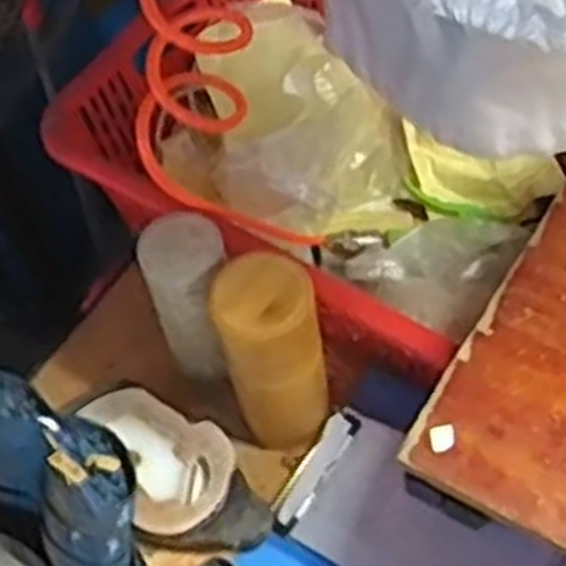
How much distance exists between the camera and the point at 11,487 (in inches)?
32.61

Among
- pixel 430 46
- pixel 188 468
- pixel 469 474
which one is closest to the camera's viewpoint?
pixel 430 46

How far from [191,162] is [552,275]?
1.377 feet

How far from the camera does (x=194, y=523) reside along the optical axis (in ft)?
2.810

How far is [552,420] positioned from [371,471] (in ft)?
0.795

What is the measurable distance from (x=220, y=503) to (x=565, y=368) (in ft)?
1.009

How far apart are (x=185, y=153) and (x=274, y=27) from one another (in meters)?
0.151

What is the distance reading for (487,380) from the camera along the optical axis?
725 mm

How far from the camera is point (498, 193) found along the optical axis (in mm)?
1025

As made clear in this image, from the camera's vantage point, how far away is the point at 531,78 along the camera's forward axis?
49.9cm

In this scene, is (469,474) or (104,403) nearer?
(469,474)

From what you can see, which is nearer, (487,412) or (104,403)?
(487,412)

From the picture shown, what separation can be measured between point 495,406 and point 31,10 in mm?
913

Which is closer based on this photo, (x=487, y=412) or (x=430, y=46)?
(x=430, y=46)

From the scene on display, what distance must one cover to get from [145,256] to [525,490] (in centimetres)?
35.3

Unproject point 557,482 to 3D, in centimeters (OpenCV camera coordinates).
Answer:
(17.7, 12.9, 67.2)

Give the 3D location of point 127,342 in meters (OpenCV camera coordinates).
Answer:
(-0.146, 0.056, 1.036)

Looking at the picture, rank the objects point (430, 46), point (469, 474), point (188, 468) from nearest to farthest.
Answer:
point (430, 46)
point (469, 474)
point (188, 468)

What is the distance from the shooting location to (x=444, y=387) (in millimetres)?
724

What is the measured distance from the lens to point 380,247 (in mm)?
961

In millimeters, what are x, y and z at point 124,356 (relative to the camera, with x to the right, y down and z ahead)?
(-149, 70, 1038)

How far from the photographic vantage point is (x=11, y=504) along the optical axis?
33.70 inches

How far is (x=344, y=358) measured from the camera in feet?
3.182
